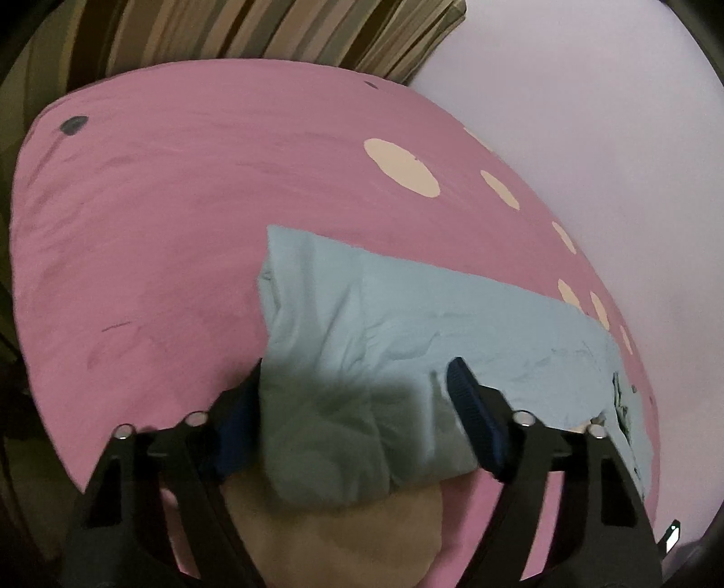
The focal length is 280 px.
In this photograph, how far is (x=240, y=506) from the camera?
0.072 metres

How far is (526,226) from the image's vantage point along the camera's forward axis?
0.440m

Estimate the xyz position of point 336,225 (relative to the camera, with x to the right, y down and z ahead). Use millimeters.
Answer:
(-17, -46, 185)

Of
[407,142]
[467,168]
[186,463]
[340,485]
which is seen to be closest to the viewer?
[186,463]

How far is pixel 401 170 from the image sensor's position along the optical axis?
0.947ft

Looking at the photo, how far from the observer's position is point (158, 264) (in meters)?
0.108

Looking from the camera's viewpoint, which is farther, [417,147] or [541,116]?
[541,116]

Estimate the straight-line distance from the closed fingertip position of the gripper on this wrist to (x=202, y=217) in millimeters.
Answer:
118

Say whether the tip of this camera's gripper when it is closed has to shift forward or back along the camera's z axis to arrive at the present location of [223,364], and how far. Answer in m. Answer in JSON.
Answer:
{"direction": "back", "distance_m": 0.028}

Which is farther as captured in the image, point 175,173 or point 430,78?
point 430,78

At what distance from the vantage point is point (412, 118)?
460mm

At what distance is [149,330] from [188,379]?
0.089 feet

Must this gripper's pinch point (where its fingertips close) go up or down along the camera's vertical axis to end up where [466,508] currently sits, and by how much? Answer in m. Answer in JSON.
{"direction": "down", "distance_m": 0.085}

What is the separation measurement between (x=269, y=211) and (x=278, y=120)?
143 mm

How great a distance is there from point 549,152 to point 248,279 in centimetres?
89.2

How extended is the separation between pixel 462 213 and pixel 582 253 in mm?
665

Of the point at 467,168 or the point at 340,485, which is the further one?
the point at 467,168

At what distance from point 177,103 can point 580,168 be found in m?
0.941

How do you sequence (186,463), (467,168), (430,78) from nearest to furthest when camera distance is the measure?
(186,463)
(467,168)
(430,78)

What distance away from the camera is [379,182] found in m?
0.247

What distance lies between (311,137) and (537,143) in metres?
0.760

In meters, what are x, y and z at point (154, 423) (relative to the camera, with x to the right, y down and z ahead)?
(-0.076, 0.048, 0.073)

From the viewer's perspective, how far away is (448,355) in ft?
0.503

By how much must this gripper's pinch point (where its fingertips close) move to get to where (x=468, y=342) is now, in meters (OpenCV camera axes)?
(0.069, -0.003, 0.039)

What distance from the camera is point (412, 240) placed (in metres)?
0.220

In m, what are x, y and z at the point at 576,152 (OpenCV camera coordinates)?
(0.637, -0.416, 0.562)

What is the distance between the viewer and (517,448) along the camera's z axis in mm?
60
